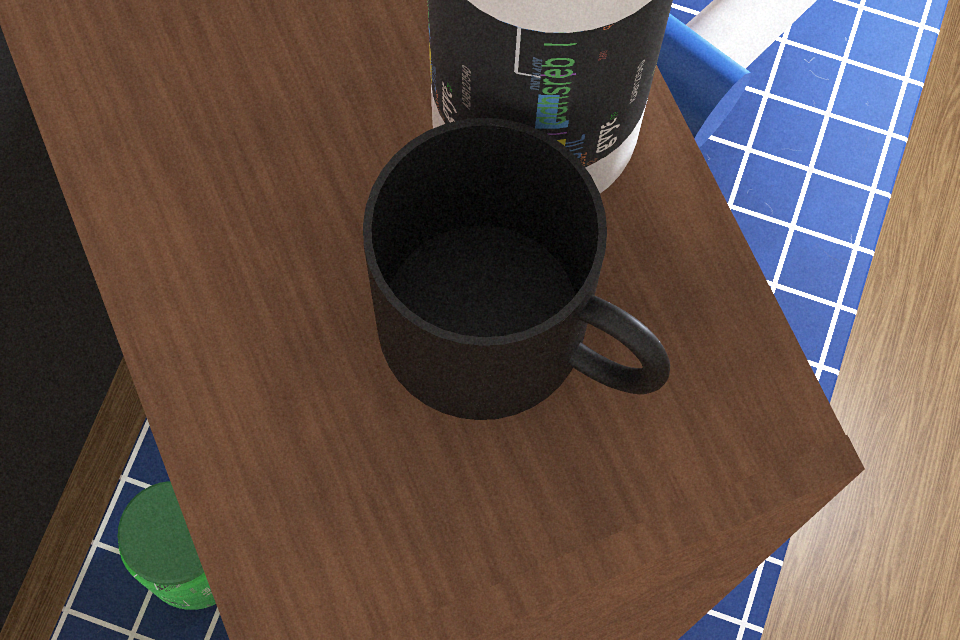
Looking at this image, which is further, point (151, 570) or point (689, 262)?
point (151, 570)

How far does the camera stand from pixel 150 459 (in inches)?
51.62

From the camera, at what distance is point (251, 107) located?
0.672 m

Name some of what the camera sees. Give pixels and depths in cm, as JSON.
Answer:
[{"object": "mug", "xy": [493, 270], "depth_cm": 64.6}]

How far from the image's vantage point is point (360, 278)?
0.648 m

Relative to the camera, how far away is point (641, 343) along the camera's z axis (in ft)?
1.816

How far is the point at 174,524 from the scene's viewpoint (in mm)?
1169

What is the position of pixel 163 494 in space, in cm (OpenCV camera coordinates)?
(-23.5, 13.0, 117.6)

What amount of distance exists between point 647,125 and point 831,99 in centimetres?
79.8

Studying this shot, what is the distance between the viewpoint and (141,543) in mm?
1165

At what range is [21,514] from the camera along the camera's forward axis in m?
2.074

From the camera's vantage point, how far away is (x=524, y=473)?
624 millimetres

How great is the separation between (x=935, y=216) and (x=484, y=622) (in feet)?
6.227

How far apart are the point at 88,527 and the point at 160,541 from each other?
1.083 metres

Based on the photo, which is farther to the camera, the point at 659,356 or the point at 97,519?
the point at 97,519

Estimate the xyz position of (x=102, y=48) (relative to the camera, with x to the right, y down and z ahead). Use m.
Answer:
(-0.162, -0.117, 0.679)

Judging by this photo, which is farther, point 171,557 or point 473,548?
point 171,557

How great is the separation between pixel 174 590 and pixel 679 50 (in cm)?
59.0
